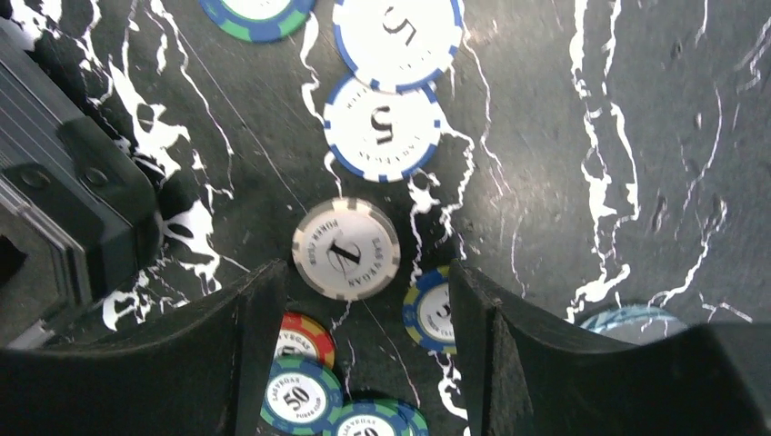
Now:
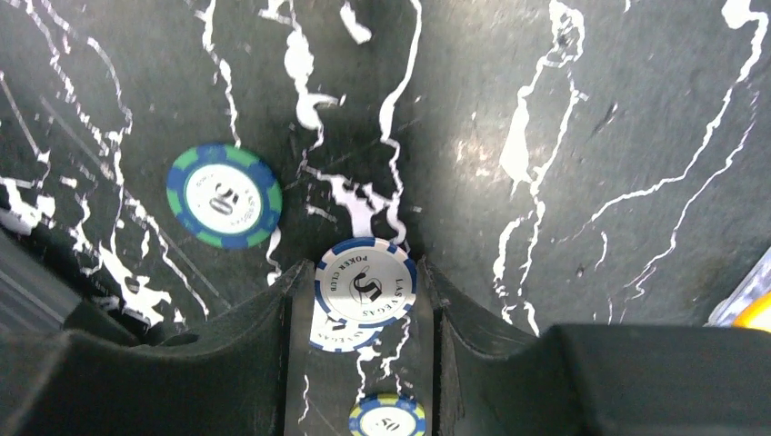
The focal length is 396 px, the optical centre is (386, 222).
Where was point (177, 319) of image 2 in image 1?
[197, 165]
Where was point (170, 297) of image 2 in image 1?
[188, 133]
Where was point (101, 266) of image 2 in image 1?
[111, 92]
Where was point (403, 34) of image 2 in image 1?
out of view
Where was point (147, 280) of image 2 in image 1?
[162, 109]
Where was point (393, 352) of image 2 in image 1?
[454, 198]
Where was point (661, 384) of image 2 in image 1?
on the gripper
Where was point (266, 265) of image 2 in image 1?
[301, 71]
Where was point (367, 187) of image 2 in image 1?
out of view
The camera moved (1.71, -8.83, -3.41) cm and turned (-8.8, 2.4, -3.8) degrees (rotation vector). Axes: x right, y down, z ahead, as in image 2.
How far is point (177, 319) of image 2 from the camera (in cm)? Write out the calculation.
In image 1: (197, 165)
Lens distortion: small
Without the rotation = (197, 165) rotated by (8.8, -2.4, 3.8) degrees = (175, 85)
Disparity in y = 85 - 319 = -234 px
Pixels from centre = 85 - 222 = -137 px
Depth = (focal length · move down - pixels from centre · move ahead) / disparity = (396 · (-8.83) - (-137) · (-3.41)) / (-234) = (-3496.68 - 467.17) / (-234) = -3963.85 / (-234) = 16.9 cm
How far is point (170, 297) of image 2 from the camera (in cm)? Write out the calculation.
In image 1: (188, 133)
Lens distortion: small
Without the rotation = (188, 133) rotated by (8.8, -2.4, 3.8) degrees = (165, 49)
Disparity in y = 49 - 297 = -248 px
Pixels from centre = 49 - 222 = -173 px
Depth = (focal length · move down - pixels from centre · move ahead) / disparity = (396 · (-8.83) - (-173) · (-3.41)) / (-248) = (-3496.68 - 589.93) / (-248) = -4086.61 / (-248) = 16.5 cm
